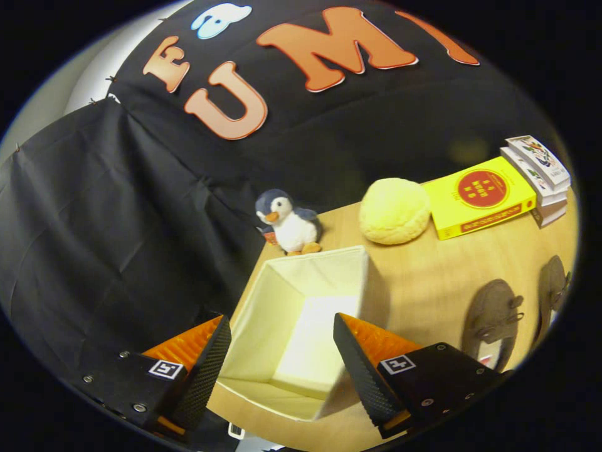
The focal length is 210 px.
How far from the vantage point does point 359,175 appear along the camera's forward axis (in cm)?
63.8

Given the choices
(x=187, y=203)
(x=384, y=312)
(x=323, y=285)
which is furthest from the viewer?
(x=187, y=203)

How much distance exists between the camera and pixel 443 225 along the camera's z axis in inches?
13.21

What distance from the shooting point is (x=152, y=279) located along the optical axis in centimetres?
61.6

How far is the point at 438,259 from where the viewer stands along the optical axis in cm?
32.7

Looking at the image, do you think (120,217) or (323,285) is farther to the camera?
(120,217)

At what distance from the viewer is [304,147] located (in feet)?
2.046

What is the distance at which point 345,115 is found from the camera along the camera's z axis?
19.52 inches

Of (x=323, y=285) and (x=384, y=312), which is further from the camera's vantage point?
(x=323, y=285)

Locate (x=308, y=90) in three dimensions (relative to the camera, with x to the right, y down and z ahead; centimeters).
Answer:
(3.4, -43.7, 45.9)

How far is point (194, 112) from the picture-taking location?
60.3 cm

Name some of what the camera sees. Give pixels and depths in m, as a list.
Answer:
- penguin toy (287, 221): 0.508 m
- yellow ball (394, 210): 0.355 m
- open storage box (312, 276): 0.346 m

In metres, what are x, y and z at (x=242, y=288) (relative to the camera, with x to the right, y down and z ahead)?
(-0.284, 0.355, 0.948)

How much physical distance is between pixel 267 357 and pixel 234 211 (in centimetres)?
79.2

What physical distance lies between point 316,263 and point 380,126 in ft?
1.551

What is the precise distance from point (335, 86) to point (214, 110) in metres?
0.433

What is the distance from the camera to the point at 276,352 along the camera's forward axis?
0.319 m

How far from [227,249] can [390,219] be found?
784 millimetres
